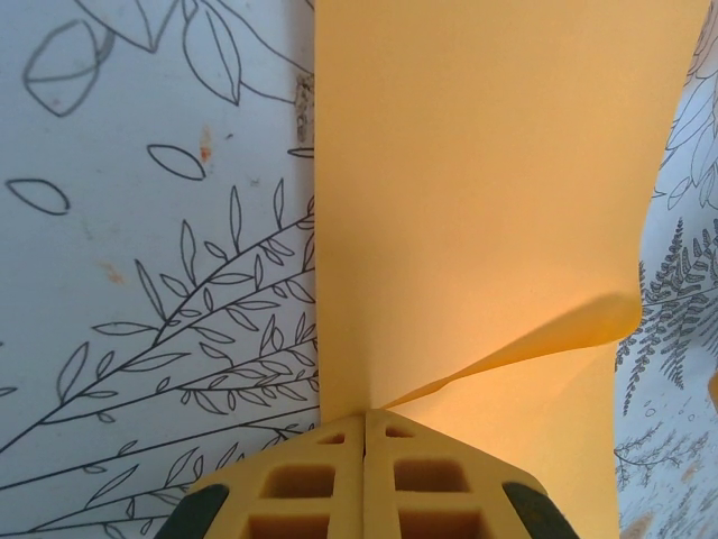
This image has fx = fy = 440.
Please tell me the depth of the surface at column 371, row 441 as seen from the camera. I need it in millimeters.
76 mm
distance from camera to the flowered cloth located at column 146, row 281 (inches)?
2.4 in
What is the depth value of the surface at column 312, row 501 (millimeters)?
59 mm
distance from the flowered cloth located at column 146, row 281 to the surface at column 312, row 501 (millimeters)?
37 mm
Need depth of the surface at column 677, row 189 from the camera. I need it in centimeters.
12.1 cm
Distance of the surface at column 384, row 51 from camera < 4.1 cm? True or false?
False
